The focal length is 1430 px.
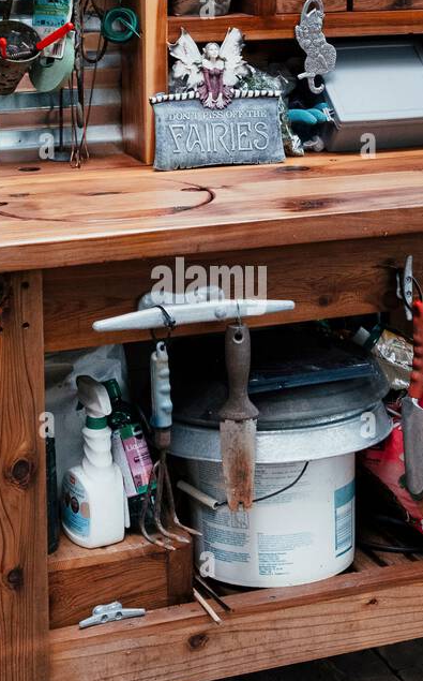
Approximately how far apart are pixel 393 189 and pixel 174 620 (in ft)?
2.79

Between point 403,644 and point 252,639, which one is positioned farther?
point 403,644

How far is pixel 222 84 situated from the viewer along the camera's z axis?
277 cm

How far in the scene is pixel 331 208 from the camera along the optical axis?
7.84ft

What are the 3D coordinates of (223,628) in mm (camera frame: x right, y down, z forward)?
(21, 507, 2519)

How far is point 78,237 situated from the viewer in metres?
2.19

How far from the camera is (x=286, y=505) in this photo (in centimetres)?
262

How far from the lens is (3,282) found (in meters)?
2.21

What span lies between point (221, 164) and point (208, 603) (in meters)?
0.84

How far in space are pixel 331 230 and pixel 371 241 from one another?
0.48ft

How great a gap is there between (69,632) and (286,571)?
17.0 inches

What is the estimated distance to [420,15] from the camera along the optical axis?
9.67 ft

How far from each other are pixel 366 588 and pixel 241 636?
0.26m

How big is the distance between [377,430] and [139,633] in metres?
0.58

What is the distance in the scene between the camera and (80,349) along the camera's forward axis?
262cm

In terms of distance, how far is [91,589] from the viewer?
2501mm

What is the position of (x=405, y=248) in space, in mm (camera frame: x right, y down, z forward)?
(340, -161, 2506)

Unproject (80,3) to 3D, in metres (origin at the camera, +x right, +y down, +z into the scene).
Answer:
(-0.25, -0.65, 2.77)

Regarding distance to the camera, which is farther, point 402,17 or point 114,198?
point 402,17

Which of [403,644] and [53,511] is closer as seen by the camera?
[53,511]

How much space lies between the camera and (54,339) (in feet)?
7.57
